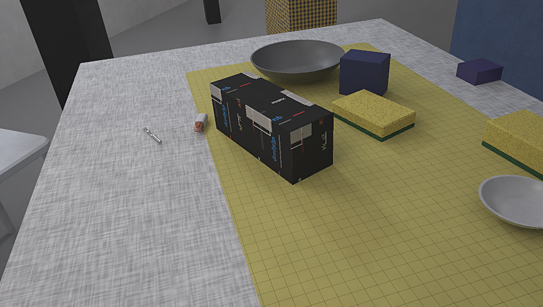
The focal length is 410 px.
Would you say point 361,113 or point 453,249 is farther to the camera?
point 361,113

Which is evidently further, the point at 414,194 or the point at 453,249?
the point at 414,194

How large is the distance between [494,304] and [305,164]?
238 millimetres

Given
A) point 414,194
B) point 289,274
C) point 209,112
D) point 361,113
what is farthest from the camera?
point 209,112

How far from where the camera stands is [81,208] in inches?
19.32

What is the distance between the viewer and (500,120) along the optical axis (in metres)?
0.520

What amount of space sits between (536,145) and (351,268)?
0.878ft

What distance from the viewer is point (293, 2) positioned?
1.980 metres

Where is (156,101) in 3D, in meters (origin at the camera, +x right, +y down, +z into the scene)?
(-0.203, -0.092, 0.728)

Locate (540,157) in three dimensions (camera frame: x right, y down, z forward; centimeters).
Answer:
(30.4, 0.5, 46.7)

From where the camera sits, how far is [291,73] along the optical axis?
68.8 cm

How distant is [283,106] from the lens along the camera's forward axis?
0.509 meters

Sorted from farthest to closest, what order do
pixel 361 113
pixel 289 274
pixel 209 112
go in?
pixel 209 112 → pixel 361 113 → pixel 289 274

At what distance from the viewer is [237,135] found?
0.574 metres

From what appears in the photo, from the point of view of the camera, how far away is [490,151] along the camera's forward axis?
0.528 meters

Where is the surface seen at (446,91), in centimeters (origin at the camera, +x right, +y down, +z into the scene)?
(29.0, -10.4, 68.4)

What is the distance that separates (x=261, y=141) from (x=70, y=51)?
102.3 cm

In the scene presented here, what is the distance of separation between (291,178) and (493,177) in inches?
8.89

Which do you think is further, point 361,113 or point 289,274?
point 361,113

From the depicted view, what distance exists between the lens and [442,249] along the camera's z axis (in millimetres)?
398

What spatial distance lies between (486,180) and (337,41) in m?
0.557

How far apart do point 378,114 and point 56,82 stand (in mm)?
1132

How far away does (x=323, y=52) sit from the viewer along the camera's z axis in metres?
0.806
